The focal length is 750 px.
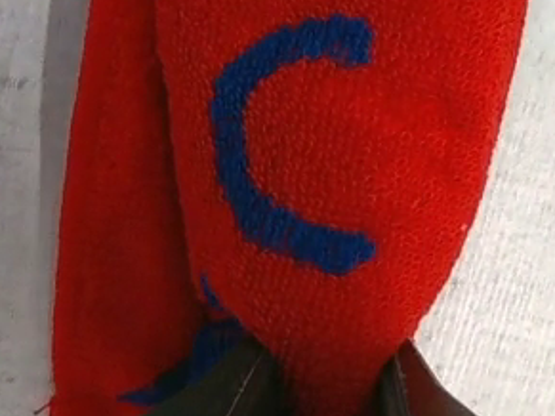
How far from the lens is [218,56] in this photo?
124mm

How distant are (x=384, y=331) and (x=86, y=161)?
6.5cm

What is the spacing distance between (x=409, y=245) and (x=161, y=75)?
5.7 centimetres

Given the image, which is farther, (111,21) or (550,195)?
(550,195)

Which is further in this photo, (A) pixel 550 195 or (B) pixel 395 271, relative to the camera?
(A) pixel 550 195

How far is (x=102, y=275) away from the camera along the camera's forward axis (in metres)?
0.150

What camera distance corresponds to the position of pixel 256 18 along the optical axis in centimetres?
12.1

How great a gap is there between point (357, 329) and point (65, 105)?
0.234ft

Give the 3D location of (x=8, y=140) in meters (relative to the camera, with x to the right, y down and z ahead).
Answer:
(-0.049, -0.012, 0.145)

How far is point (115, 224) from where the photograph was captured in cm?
14.7

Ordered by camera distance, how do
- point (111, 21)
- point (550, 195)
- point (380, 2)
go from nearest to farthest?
1. point (380, 2)
2. point (111, 21)
3. point (550, 195)

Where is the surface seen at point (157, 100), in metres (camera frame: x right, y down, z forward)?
(-0.022, -0.020, 0.143)

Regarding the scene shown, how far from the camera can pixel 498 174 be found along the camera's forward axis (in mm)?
204

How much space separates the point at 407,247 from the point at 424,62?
0.096ft

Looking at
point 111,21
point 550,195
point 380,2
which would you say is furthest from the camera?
point 550,195

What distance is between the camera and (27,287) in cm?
15.1

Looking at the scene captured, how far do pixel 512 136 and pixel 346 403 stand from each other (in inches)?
4.33

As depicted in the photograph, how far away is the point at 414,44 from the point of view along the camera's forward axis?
0.116 metres

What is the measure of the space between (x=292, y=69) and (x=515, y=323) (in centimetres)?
13.3

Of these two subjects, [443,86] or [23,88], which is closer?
[443,86]

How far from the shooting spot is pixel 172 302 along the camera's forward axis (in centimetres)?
14.9

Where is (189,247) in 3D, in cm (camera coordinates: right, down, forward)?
(-1.5, 0.7, 13.7)

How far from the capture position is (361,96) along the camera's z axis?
0.383 ft
